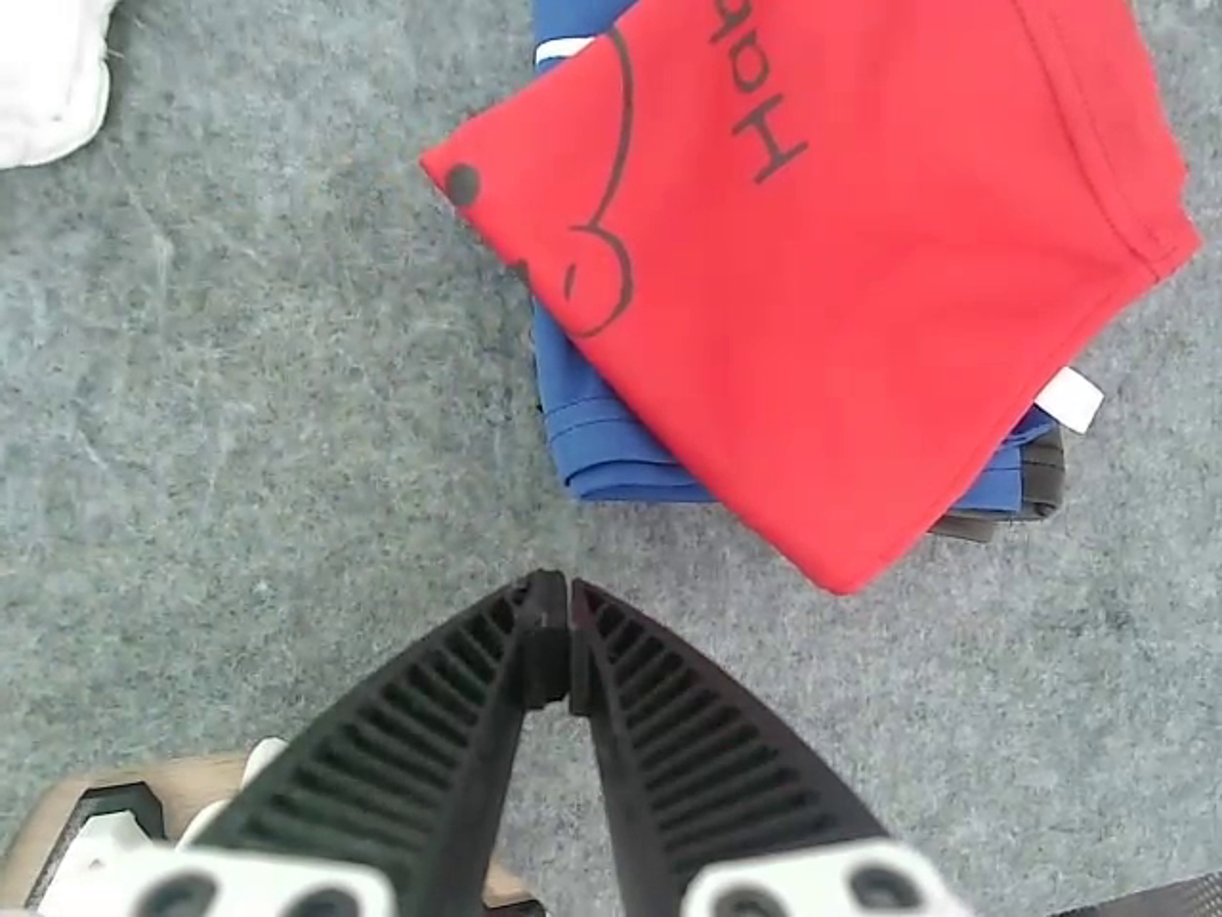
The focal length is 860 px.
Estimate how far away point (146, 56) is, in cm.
21.4
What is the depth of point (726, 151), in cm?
21.5
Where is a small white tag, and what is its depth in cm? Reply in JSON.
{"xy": [1072, 396], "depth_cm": 23.0}
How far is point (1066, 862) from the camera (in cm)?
30.2
